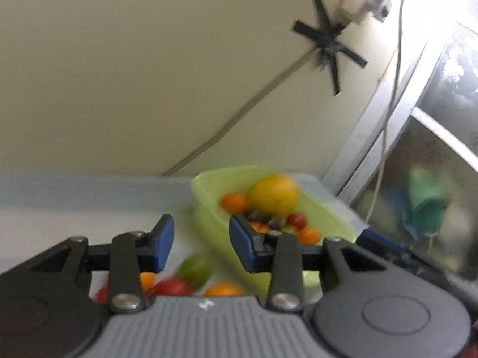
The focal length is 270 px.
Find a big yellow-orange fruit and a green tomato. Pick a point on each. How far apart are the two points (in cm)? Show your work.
Big yellow-orange fruit: pixel (274, 196), depth ≈ 31.4 cm
Green tomato: pixel (194, 269), depth ≈ 21.1 cm
Difference across the image ≈ 10.4 cm
Depth difference = 31.4 - 21.1 = 10.3 cm
Distance = √(difference across the image² + depth difference²) = √(10.4² + 10.3²) = 14.6 cm
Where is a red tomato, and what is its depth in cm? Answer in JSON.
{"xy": [296, 220], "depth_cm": 32.6}
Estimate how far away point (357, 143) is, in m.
0.541
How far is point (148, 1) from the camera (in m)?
0.216
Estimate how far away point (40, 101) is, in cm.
22.2
